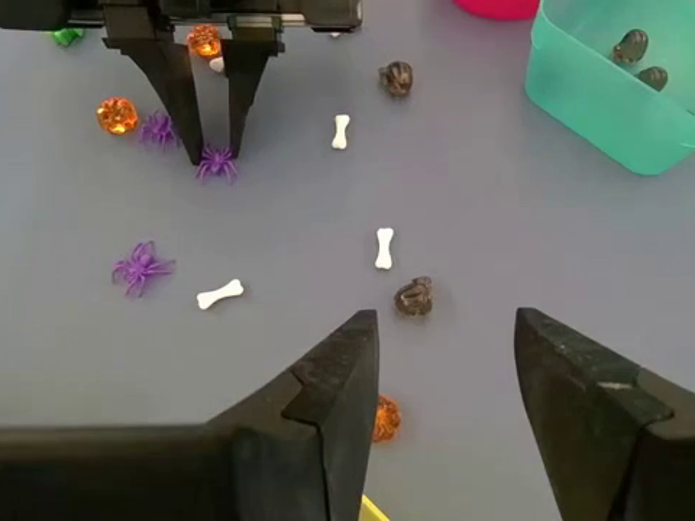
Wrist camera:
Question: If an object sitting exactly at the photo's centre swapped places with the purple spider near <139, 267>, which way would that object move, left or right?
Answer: left

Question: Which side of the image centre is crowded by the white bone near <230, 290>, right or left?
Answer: left

